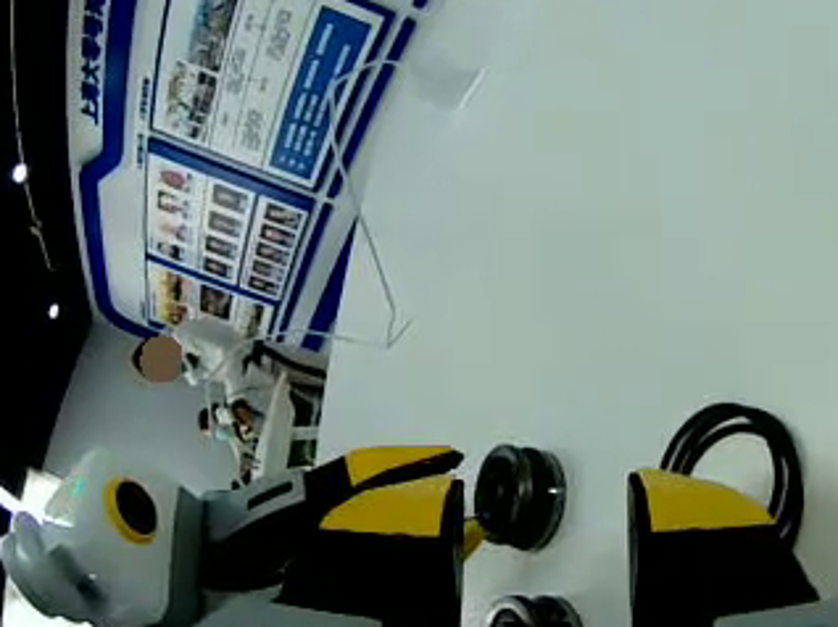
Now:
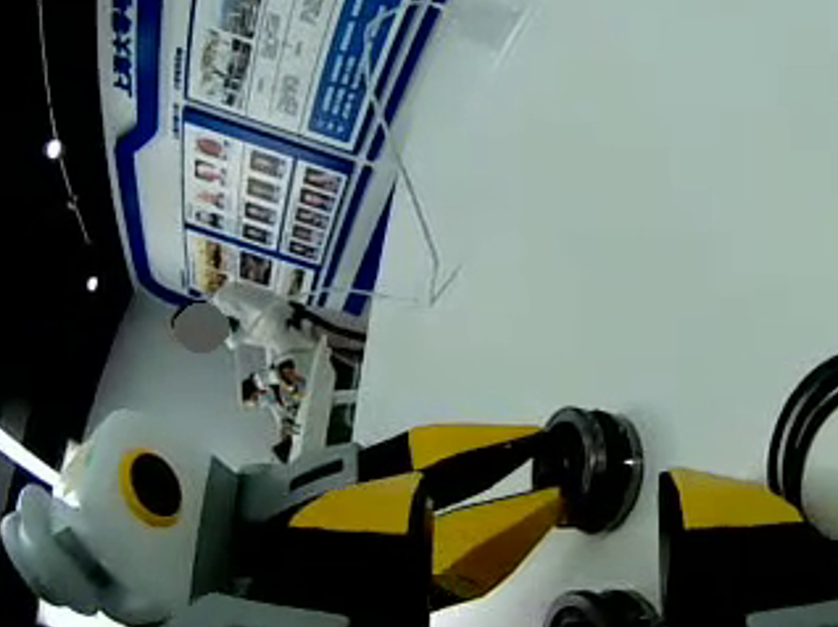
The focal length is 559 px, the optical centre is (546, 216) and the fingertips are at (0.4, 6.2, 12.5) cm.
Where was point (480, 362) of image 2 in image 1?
[433, 403]
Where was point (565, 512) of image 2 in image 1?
[494, 532]
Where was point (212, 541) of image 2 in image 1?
[183, 558]
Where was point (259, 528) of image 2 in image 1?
[221, 547]
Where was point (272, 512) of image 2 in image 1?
[231, 531]
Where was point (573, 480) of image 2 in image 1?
[505, 506]
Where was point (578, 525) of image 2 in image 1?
[510, 542]
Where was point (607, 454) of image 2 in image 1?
[533, 484]
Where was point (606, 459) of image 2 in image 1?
[532, 489]
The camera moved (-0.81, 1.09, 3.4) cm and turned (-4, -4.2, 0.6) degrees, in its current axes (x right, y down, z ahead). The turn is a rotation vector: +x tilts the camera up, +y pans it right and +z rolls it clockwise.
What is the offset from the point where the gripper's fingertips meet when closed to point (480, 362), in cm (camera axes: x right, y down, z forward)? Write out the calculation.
In image 1: (433, 403)
Lens distortion: small
Corrected for the turn = (433, 403) rotated by (4, 4.2, -0.6) degrees = (479, 360)
Parallax in y = 360 - 362 = -2 px, too small to triangulate
Depth by eye ≈ 32.8 cm
Right of the camera ≈ -4.0 cm
Down from the camera ≈ 8.8 cm
From the fingertips = (right, down, depth) - fingertips = (-4.0, 8.8, 32.8) - (0.4, 6.2, 12.5) = (-4.4, 2.6, 20.3) cm
Would the fingertips close on that exact spot? no
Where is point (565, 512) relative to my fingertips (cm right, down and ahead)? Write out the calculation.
In image 1: (494, 532)
Lens distortion: too large to triangulate
Depth by eye ≈ 15.8 cm
Right of the camera ≈ 0.6 cm
Down from the camera ≈ 9.3 cm
From the fingertips = (right, down, depth) - fingertips = (0.6, 9.3, 15.8) - (0.4, 6.2, 12.5) = (0.2, 3.1, 3.3) cm
Would the fingertips close on that exact spot? no
